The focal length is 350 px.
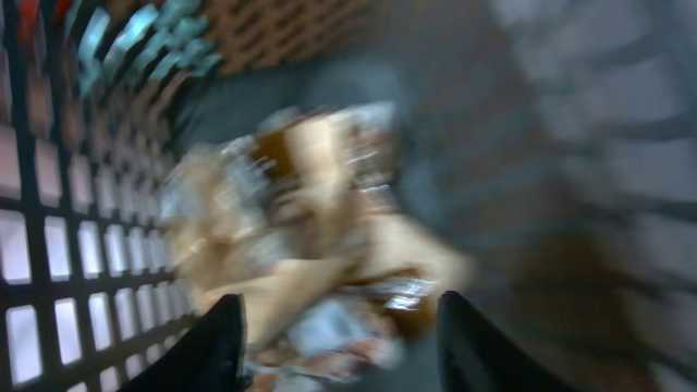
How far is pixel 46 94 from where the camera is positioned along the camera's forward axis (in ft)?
0.609

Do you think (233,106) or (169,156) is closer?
(169,156)

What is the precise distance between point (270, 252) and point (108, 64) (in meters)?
0.173

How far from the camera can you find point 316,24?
0.947 feet

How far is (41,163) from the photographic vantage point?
17.2cm

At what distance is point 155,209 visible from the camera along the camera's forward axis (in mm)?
260

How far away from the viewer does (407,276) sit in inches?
10.54

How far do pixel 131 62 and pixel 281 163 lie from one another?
13.4 centimetres

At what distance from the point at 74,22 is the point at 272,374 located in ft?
0.867

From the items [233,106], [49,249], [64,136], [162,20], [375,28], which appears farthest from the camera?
[233,106]

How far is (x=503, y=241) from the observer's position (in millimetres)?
237

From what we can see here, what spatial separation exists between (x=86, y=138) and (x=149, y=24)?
3.86 inches

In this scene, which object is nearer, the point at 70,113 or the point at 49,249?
the point at 49,249

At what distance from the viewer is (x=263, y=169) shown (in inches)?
10.74

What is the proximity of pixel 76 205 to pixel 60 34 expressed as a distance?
10.5 centimetres

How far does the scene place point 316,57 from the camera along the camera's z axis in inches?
12.49

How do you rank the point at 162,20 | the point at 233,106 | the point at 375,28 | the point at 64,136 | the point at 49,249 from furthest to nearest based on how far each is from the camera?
the point at 233,106
the point at 375,28
the point at 162,20
the point at 64,136
the point at 49,249

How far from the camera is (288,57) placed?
1.027ft

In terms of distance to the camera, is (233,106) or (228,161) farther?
(233,106)

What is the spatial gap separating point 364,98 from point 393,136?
4.9 centimetres

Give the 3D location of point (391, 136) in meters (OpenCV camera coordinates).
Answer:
(0.039, -0.049, 0.300)

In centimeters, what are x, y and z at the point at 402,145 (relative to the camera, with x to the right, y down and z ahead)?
(4.8, -4.1, 29.8)

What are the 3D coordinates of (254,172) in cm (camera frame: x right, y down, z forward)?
(-7.0, -1.7, 27.1)
